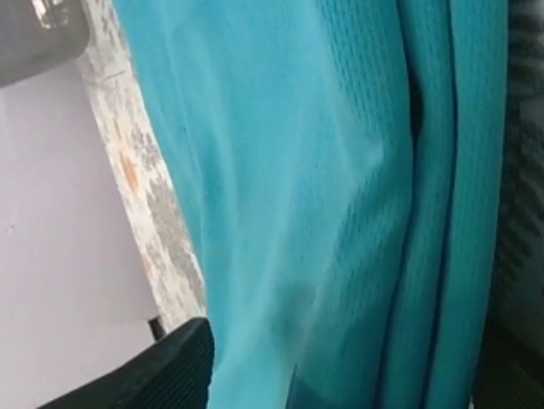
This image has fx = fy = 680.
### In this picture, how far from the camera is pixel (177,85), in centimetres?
Approximately 24.6 cm.

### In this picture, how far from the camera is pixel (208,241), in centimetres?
Approximately 24.8 cm.

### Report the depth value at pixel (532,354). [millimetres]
Approximately 114 mm.

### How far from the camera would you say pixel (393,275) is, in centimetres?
Approximately 11.4 cm.

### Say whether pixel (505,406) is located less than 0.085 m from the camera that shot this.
No.

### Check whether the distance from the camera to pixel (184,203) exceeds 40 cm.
No.

